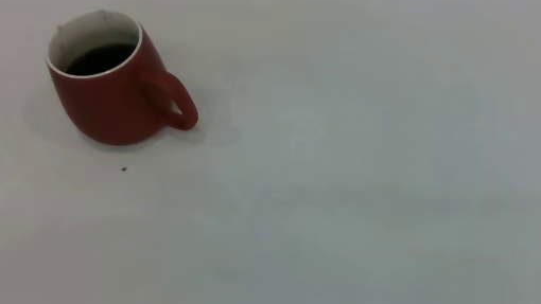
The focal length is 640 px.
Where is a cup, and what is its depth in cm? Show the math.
Pixel: (105, 100)
Edge pixels: (64, 108), (161, 59)
Apparent size = sqrt((161 - 64)^2 + (108 - 59)^2) = 109 px
Physical size ≈ 8.2 cm
Depth = focal length * physical size / apparent size = 640 * 8.2 / 109 = 48.1 cm
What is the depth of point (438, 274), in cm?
46.7
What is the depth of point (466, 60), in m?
0.569
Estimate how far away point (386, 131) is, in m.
0.531
